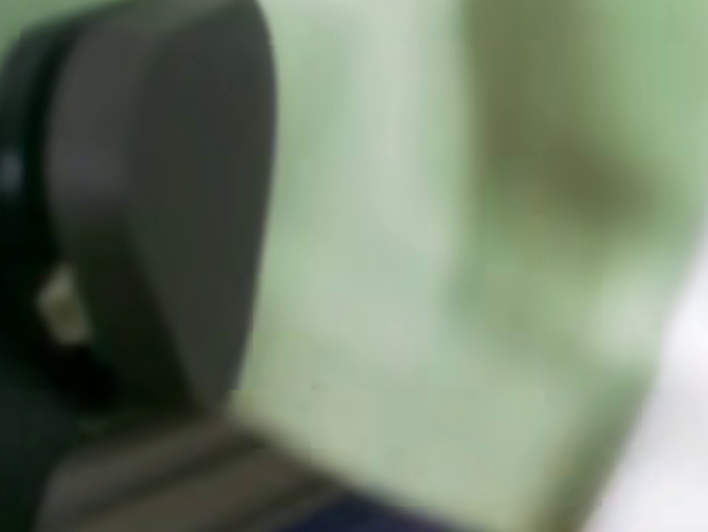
[INFO] the spot at pixel <627, 347> compared to the spot at pixel <344, 17>, nearer: spot at pixel <627, 347>
[INFO] the spot at pixel <374, 11> / the shirt at <510, 148> distance (cm): 3.9
[INFO] the shirt at <510, 148> range from camera (cm): 17.1
